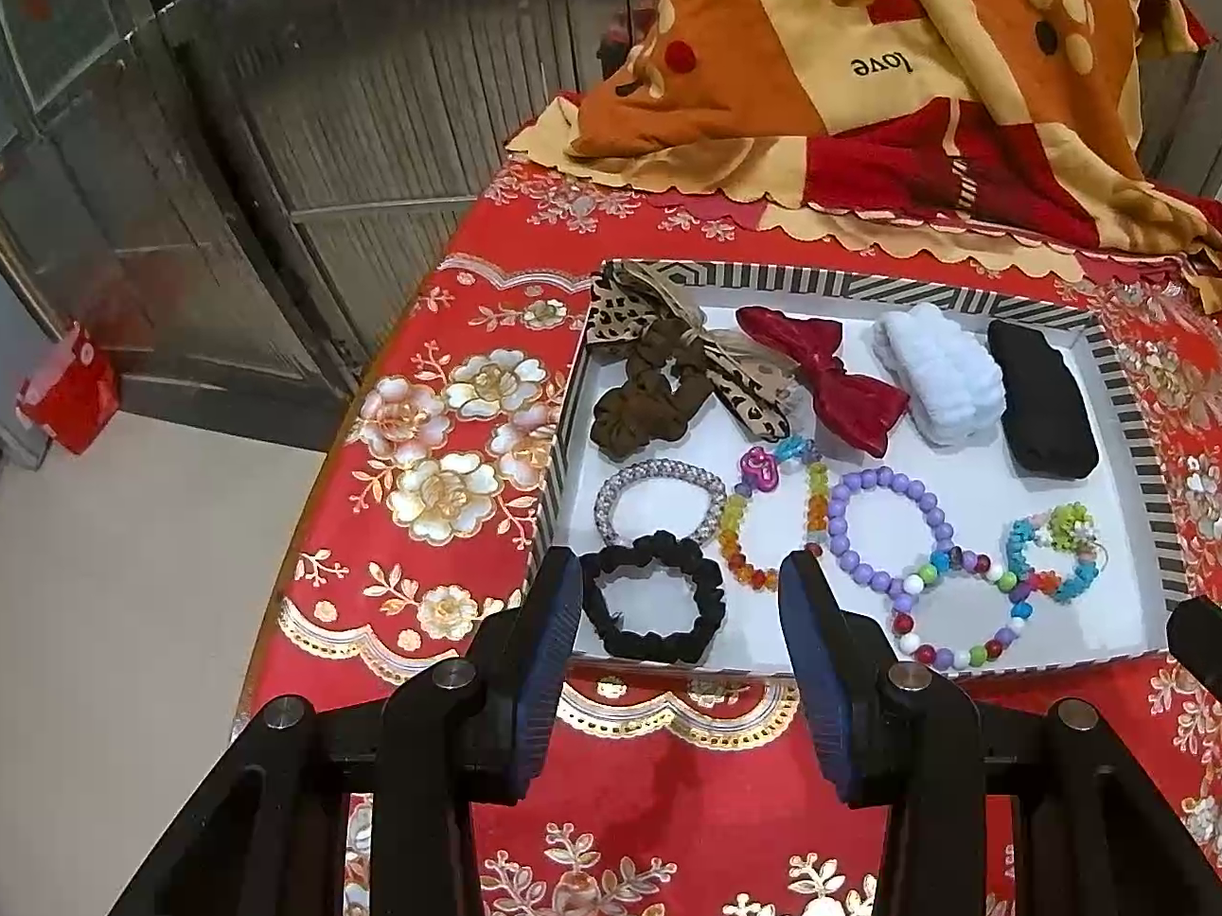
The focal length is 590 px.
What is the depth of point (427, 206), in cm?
85.5
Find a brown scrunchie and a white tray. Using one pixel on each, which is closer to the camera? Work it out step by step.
Brown scrunchie: pixel (645, 410), depth ≈ 29.0 cm
White tray: pixel (1118, 619), depth ≈ 23.8 cm
Depths: 23.8 < 29.0
Closer: white tray
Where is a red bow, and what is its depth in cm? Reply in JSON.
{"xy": [860, 410], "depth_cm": 28.1}
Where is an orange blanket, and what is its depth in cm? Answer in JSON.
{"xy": [908, 16], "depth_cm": 39.6}
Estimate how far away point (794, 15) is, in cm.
40.5
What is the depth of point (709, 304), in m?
0.356
